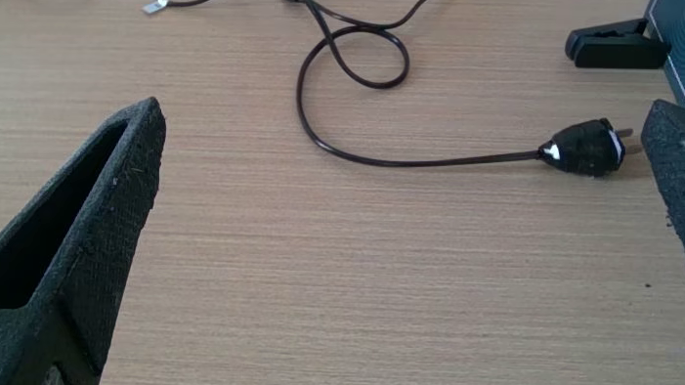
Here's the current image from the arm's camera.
Question: How long would a straight line from the table at <314, 294> to pixel <127, 194> be?
(a) 47 cm
(b) 22 cm
(c) 10 cm
Answer: b

Question: How long would a straight line from pixel <578, 104> to pixel <435, 164> be?
(a) 17 cm
(b) 11 cm
Answer: b

Question: How long would a straight line from pixel <125, 38> to pixel <466, 249> be?
(a) 28 cm
(b) 57 cm
Answer: a

Question: How long would a straight line from pixel <276, 381> to pixel <487, 372> be?
(a) 19 cm
(b) 9 cm
(c) 37 cm
Answer: b

Question: Give me the depth of the table at <314, 294>.
(a) 31 cm
(b) 50 cm
Answer: a

Question: distance camera pixel <435, 164>
(a) 72 cm
(b) 36 cm
Answer: b

